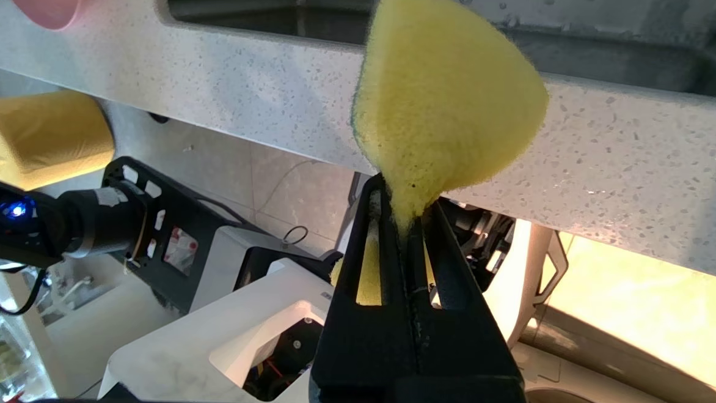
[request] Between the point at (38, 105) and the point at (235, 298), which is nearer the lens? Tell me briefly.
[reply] The point at (235, 298) is closest.
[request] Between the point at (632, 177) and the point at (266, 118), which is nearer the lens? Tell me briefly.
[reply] The point at (632, 177) is closest.
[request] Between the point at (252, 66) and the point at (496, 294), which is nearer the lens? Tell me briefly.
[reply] The point at (252, 66) is closest.
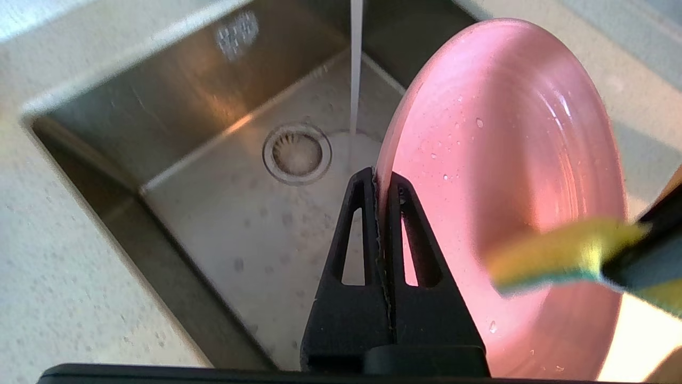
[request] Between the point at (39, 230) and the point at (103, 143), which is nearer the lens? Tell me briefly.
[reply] The point at (39, 230) is closest.
